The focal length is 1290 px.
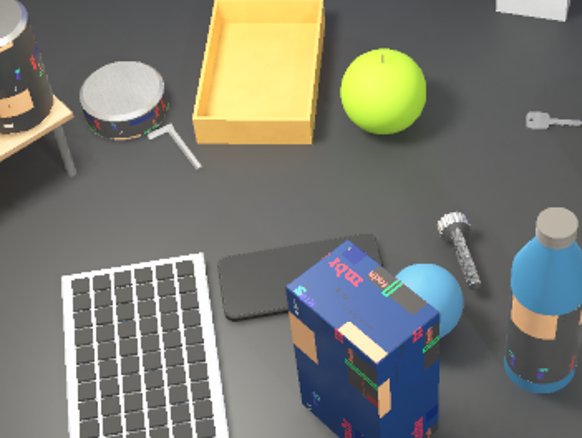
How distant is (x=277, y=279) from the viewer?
115.6cm

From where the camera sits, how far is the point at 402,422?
992mm

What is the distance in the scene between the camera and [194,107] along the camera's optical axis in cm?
126.9

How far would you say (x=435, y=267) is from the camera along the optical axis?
1083 mm

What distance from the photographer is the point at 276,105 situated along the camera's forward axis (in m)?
1.306

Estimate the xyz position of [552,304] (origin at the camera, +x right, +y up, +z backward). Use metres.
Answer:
(0.199, -0.065, -0.970)

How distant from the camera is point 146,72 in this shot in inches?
51.40

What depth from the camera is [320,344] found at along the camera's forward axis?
0.964 metres

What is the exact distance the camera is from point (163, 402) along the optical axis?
1.072 meters

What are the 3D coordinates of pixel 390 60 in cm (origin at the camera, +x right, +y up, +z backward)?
(9.5, 15.1, -122.8)

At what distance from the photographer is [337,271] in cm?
95.8
